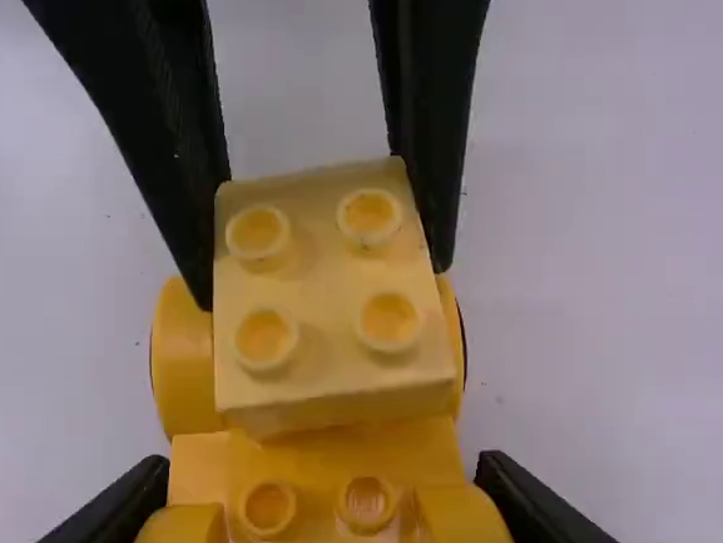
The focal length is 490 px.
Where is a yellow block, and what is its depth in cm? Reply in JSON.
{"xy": [331, 336], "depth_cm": 6.9}
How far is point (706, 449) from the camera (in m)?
0.103
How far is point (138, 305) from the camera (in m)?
0.125
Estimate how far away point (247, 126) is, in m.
0.162
